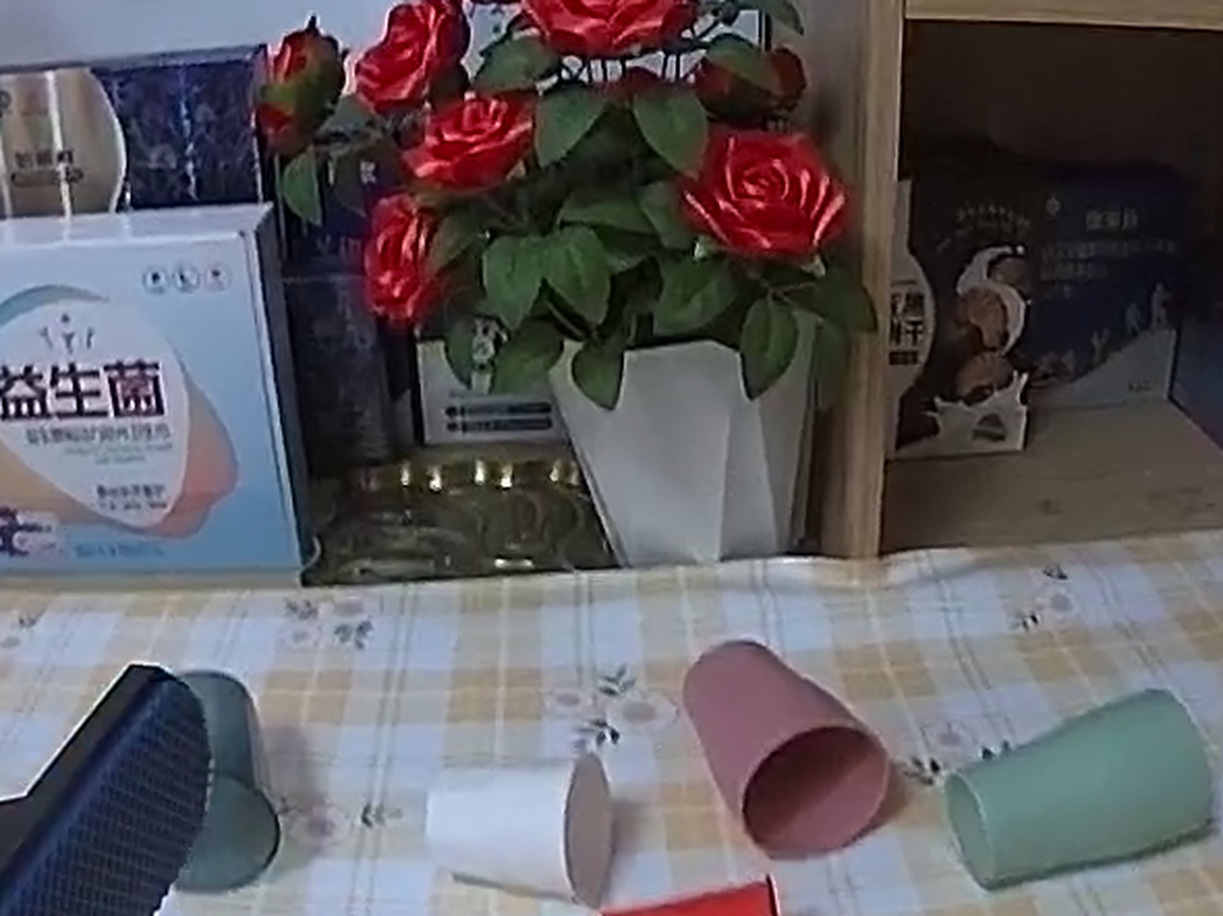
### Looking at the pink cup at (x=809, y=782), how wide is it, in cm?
Just about 6.3 centimetres.

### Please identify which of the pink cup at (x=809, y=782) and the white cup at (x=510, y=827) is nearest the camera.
The white cup sits closer.

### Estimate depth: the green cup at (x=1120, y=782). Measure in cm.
49.2 centimetres, roughly.

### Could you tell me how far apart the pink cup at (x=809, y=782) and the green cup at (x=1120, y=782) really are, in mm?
Roughly 145 millimetres in a straight line.

